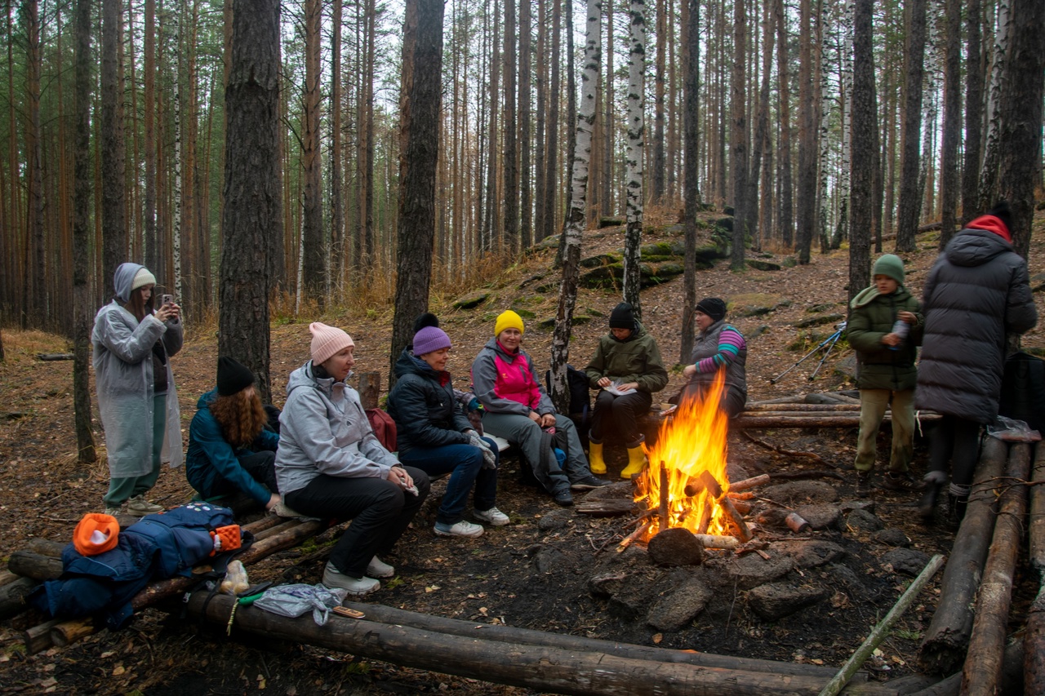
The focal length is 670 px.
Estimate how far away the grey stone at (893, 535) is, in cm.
446.5
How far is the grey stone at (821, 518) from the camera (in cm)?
457.4
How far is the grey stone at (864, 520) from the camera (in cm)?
469.9
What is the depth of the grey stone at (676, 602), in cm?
368.6
